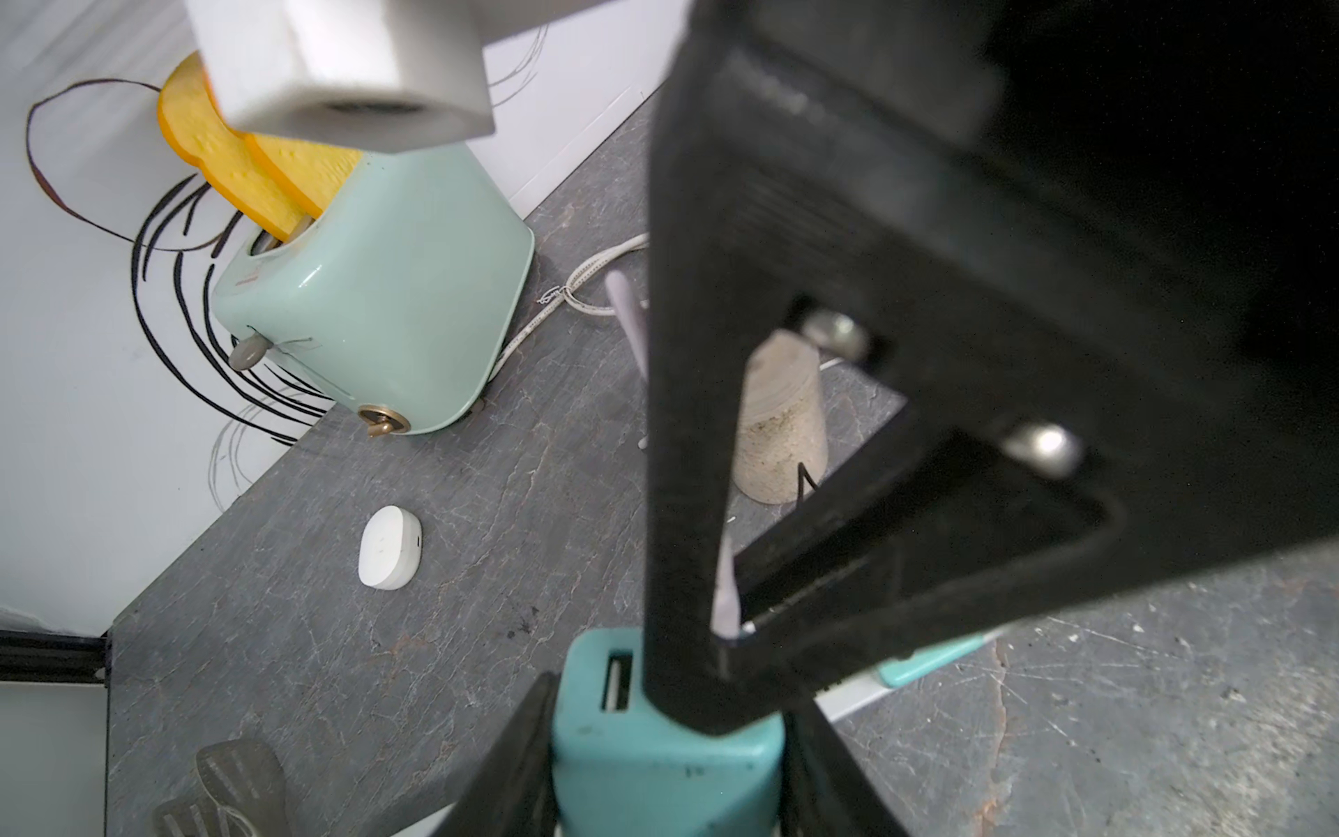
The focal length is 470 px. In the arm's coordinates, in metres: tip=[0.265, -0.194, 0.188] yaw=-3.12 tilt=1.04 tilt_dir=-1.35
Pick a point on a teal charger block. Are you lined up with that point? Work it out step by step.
Teal charger block: at (653, 782)
Where the gripper would land, going straight down: (666, 687)
Offset right in the picture ≈ 0.005 m (as if seen from straight overhead; perspective puts the point's pixel left of the landing spot)
Offset up in the picture ≈ -0.013 m
Picture right, in the arm's axes = (cos(yaw), sin(yaw)) = (cos(-3.12), sin(-3.12)) = (-1.000, -0.022)
Picture up, in the arm's axes = (-sin(yaw), cos(yaw)) = (0.022, -1.000)
Move = offset right * picture right + offset up * picture up = 0.005 * (-1.000, -0.022) + (-0.013) * (0.022, -1.000) = (-0.005, 0.013) m
Goal = tip + move = (0.265, -0.194) + (-0.005, 0.013) = (0.260, -0.181) m
Length of the move = sqrt((-0.005)^2 + 0.013^2) = 0.014 m
Lined up (within 0.02 m)? 0.014 < 0.02, so yes
